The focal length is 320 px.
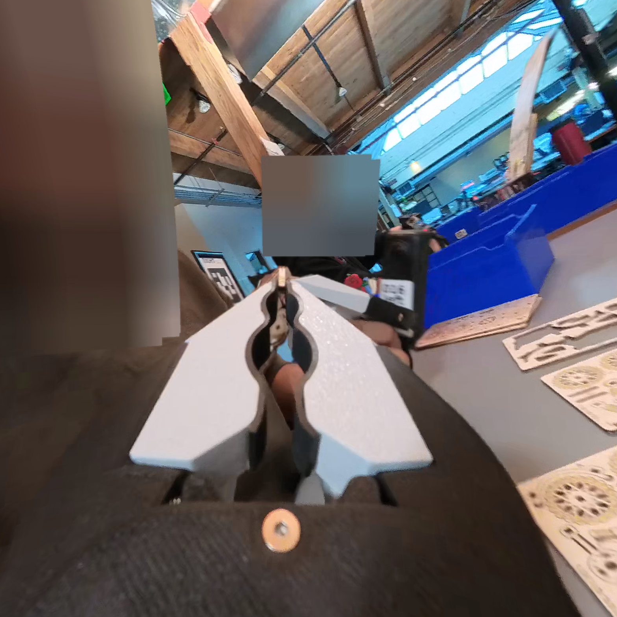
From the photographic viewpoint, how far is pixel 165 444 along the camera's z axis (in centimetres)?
6.4

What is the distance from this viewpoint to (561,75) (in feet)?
17.23

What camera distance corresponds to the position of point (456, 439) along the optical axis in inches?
2.79

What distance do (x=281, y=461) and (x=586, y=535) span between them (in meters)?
0.25

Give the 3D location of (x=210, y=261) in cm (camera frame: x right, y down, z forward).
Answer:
(-37.0, -17.5, 116.1)

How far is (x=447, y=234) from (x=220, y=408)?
5.199 ft

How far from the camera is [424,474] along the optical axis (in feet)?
0.21

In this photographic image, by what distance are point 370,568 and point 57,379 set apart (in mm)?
265

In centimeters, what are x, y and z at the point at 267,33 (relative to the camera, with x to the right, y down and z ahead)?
(-29.1, -184.0, 213.2)

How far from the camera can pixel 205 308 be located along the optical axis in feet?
1.22

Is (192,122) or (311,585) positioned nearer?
(311,585)

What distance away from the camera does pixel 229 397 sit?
0.08m

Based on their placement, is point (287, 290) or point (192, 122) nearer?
point (287, 290)

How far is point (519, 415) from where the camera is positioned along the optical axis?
0.28 meters

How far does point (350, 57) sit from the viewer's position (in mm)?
4657

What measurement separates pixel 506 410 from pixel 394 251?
0.572 ft

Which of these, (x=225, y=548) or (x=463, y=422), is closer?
(x=225, y=548)

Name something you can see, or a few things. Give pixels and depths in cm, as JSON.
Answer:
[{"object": "grey table", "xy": [479, 404], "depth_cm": 32.4}]
